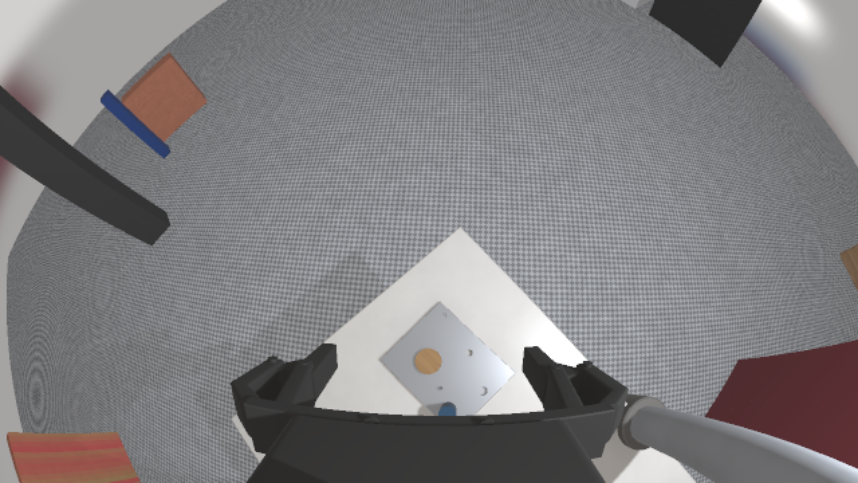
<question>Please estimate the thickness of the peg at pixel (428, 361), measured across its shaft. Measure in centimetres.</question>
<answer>3.9</answer>
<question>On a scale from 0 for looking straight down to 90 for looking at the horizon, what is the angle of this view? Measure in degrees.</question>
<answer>21</answer>
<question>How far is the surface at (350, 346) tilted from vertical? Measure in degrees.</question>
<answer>90</answer>
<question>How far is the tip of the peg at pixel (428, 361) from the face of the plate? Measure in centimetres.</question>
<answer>0.7</answer>
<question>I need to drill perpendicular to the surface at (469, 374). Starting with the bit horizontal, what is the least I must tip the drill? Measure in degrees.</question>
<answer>90</answer>
